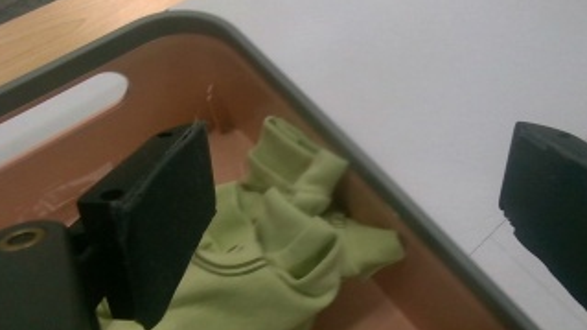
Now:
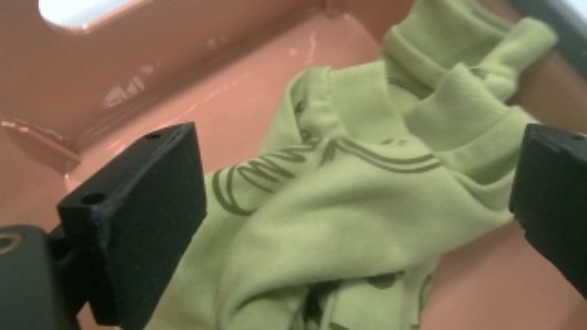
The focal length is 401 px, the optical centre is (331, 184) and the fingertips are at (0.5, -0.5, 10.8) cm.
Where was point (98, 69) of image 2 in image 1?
[7, 199]
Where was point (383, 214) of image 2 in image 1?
[223, 309]
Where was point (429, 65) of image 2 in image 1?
[276, 178]
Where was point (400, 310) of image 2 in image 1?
out of view
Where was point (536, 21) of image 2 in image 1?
[328, 151]
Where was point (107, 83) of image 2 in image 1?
[16, 210]
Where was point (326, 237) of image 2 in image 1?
out of view
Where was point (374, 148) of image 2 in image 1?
[213, 257]
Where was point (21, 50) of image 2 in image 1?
out of view
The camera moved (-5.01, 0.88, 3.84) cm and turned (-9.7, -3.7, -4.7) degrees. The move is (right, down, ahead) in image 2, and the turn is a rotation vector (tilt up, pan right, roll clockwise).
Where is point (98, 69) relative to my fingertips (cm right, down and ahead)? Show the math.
Match in image 1: (7, 199)
Lens distortion: small
Corrected for the turn = (7, 199) rotated by (9.7, 3.7, 4.7) degrees = (46, 107)
Parallax in x = 46 - 98 = -52 px
Pixels from centre = 46 - 331 = -285 px
Depth = (focal length * move right - pixels from centre * move ahead) / parallax = (401 * (-5.01) - (-285) * 3.84) / (-52) = (-2009.01 - (-1094.4)) / (-52) = -914.61 / (-52) = 17.6 cm
Right of the camera = (x - centre x) * depth / focal length = (98 - 331) * 17.6 / 401 = -10.2 cm
Down from the camera = (y - centre y) * depth / focal length = (69 - 184) * 17.6 / 401 = -5.0 cm
From the fingertips = (right, down, depth) - fingertips = (-10.2, -5.0, 17.6) - (0.5, -0.5, 10.8) = (-10.7, -4.5, 6.8) cm
Between the fingers? no
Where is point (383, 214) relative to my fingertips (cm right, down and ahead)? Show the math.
Match in image 1: (223, 309)
Lens distortion: small
Corrected for the turn = (223, 309) rotated by (9.7, 3.7, 4.7) degrees = (247, 229)
Parallax in x = 247 - 383 = -136 px
Pixels from centre = 247 - 331 = -84 px
Depth = (focal length * move right - pixels from centre * move ahead) / parallax = (401 * (-5.01) - (-84) * 3.84) / (-136) = (-2009.01 - (-322.56)) / (-136) = -1686.45 / (-136) = 12.4 cm
Right of the camera = (x - centre x) * depth / focal length = (383 - 331) * 12.4 / 401 = 1.6 cm
Down from the camera = (y - centre y) * depth / focal length = (214 - 184) * 12.4 / 401 = 0.9 cm
From the fingertips = (right, down, depth) - fingertips = (1.6, 0.9, 12.4) - (0.5, -0.5, 10.8) = (1.1, 1.4, 1.6) cm
Between the fingers? no
